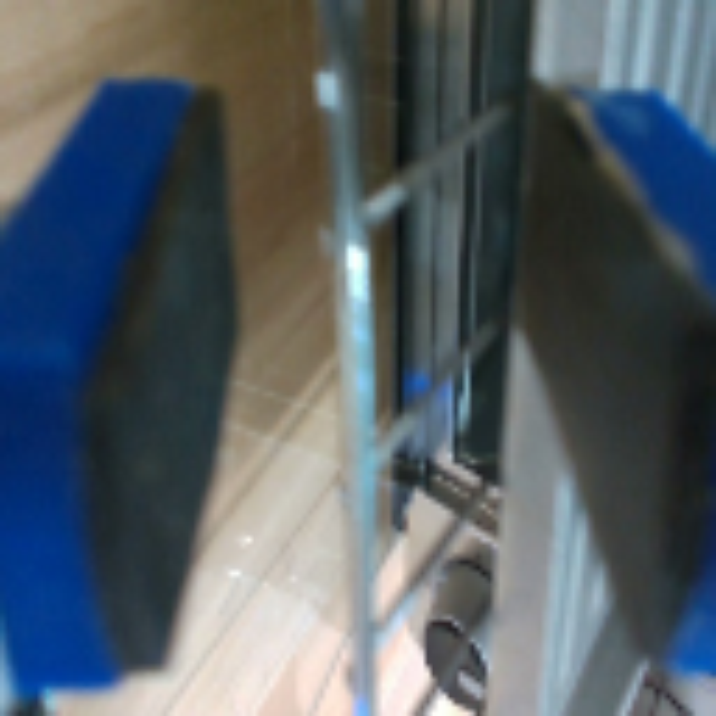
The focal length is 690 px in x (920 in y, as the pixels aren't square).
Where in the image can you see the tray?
(355, 422)

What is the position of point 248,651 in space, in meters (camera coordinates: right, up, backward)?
(-0.036, -0.073, -0.229)

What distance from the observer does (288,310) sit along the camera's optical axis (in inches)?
8.23

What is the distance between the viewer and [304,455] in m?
0.233

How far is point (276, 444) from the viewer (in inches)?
8.60

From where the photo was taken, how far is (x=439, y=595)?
267mm

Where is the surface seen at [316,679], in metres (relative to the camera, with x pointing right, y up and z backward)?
(-0.017, -0.096, -0.275)

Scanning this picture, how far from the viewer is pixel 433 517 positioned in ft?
0.883

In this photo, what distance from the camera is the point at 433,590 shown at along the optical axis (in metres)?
0.273

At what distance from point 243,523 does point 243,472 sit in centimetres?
1.3

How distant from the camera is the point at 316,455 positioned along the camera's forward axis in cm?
23.9

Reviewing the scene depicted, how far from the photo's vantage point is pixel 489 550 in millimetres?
261
